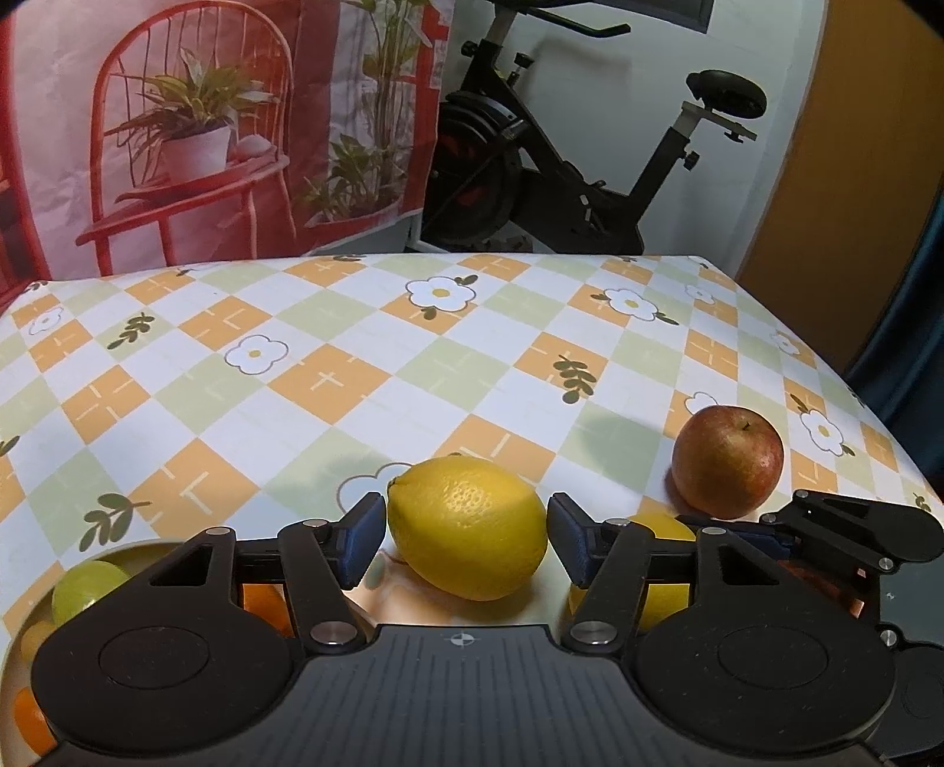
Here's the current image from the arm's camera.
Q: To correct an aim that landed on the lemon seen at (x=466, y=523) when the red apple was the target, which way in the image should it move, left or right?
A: right
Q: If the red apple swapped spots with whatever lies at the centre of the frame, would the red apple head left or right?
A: left
